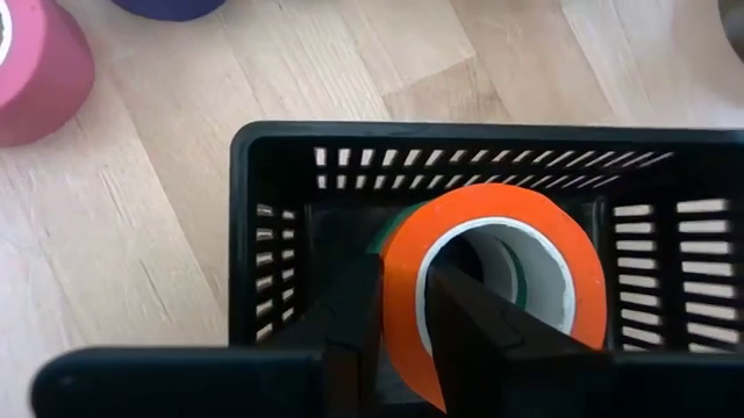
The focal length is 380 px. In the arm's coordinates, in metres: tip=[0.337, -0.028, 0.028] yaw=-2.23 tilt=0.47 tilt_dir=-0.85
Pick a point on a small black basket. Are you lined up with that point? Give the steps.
Small black basket: pixel (646, 184)
Where the gripper would land: (407, 273)
Error right in the picture ≈ 0.094 m
Error up in the picture ≈ 0.031 m
Picture right, in the arm's axes = (cos(yaw), sin(yaw)) = (cos(-2.23), sin(-2.23)) = (-0.612, -0.790)
Picture up, in the arm's axes = (-sin(yaw), cos(yaw)) = (0.790, -0.612)
Move = error right · picture right + error up · picture up = 0.094 · (-0.612, -0.790) + 0.031 · (0.790, -0.612) = (-0.033, -0.093) m
Goal = tip + move = (0.337, -0.028) + (-0.033, -0.093) = (0.304, -0.121) m
Distance to move = √((-0.033)² + (-0.093)²) = 0.099 m
Lined up (within 0.02 m)? 0.099 ≥ 0.02, so no
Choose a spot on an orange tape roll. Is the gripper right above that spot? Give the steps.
Orange tape roll: pixel (505, 213)
Where the gripper would land: (407, 273)
Error right in the picture ≈ 0.021 m
Error up in the picture ≈ 0.017 m
Picture right, in the arm's axes = (cos(yaw), sin(yaw)) = (cos(-2.23), sin(-2.23)) = (-0.612, -0.790)
Picture up, in the arm's axes = (-sin(yaw), cos(yaw)) = (0.790, -0.612)
Move = error right · picture right + error up · picture up = 0.021 · (-0.612, -0.790) + 0.017 · (0.790, -0.612) = (0.001, -0.027) m
Goal = tip + move = (0.337, -0.028) + (0.001, -0.027) = (0.338, -0.055) m
Distance to move = √(0.001² + (-0.027)²) = 0.027 m
Lined up (within 0.02 m)? 0.027 ≥ 0.02, so no
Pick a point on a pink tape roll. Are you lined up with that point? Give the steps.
Pink tape roll: pixel (48, 70)
Where the gripper would land: (407, 273)
Error right in the picture ≈ -0.116 m
Error up in the picture ≈ 0.065 m
Picture right, in the arm's axes = (cos(yaw), sin(yaw)) = (cos(-2.23), sin(-2.23)) = (-0.612, -0.790)
Picture up, in the arm's axes = (-sin(yaw), cos(yaw)) = (0.790, -0.612)
Move = error right · picture right + error up · picture up = -0.116 · (-0.612, -0.790) + 0.065 · (0.790, -0.612) = (0.122, 0.052) m
Goal = tip + move = (0.337, -0.028) + (0.122, 0.052) = (0.459, 0.024) m
Distance to move = √(0.122² + 0.052²) = 0.133 m
Lined up (within 0.02 m)? 0.133 ≥ 0.02, so no
